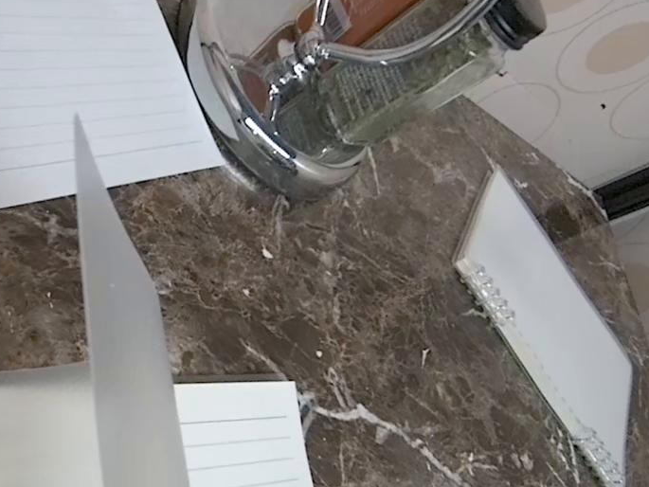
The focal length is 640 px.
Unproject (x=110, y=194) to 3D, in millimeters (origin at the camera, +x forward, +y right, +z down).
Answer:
(277, -96, -21)

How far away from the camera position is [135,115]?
0.31 m

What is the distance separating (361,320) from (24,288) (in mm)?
216

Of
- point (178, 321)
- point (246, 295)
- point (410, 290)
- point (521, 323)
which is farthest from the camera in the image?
point (521, 323)

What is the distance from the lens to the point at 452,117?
61.5cm

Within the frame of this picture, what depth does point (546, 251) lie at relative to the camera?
631 millimetres

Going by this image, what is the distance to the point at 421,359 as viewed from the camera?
42.8 cm

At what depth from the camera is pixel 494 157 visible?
2.141 feet

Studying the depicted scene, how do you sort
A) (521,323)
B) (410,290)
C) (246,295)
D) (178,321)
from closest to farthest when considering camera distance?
(178,321) < (246,295) < (410,290) < (521,323)

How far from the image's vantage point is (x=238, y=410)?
0.942ft

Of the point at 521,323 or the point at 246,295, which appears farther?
the point at 521,323

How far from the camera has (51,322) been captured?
8.97 inches

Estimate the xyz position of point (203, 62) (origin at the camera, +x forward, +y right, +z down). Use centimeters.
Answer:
(35.0, -6.7, -9.2)

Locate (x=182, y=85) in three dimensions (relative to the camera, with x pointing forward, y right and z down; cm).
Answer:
(34.2, -7.7, -8.0)

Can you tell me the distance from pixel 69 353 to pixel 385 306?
8.97 inches

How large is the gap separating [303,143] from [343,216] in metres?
0.06

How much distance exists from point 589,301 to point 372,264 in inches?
12.07

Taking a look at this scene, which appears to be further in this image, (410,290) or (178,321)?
(410,290)

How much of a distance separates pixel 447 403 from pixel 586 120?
0.45 m

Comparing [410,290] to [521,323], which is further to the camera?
[521,323]

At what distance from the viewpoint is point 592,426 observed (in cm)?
56.8

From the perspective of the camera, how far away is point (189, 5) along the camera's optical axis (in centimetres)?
36.3

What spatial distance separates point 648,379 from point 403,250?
37.3 centimetres
